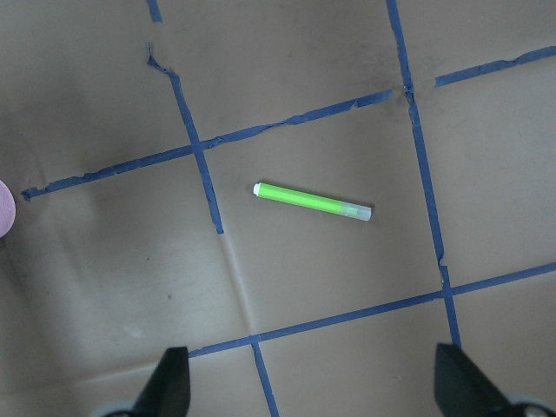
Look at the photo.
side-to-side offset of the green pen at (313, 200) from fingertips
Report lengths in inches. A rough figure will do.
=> right by 1in
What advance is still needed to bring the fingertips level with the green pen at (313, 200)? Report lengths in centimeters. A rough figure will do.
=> approx. 29cm
